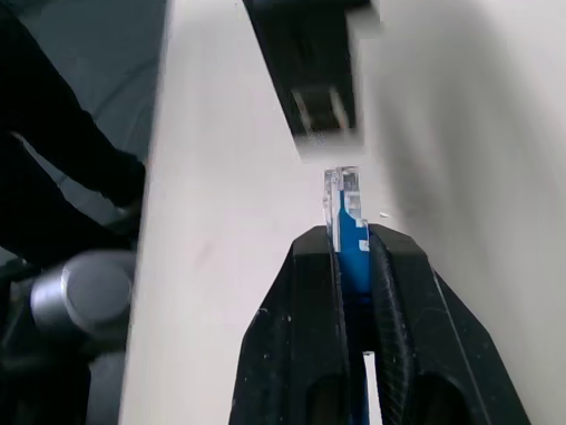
[INFO] the spot at pixel (281, 321) depth from viewpoint: 66mm
[INFO] the spot at pixel (75, 309) depth from viewpoint: 397mm
[INFO] the spot at pixel (489, 97) depth from viewpoint: 220mm
[INFO] the box at (311, 56) depth from viewpoint: 100mm
[INFO] the spot at pixel (148, 204) depth from viewpoint: 270mm
[INFO] the spot at pixel (339, 218) depth from viewpoint: 87mm
[INFO] farthest of the spot at pixel (288, 18) and the spot at pixel (428, 337): the spot at pixel (288, 18)
[INFO] estimated 3D distance, the box at (311, 56) to the spot at pixel (288, 18): 10mm
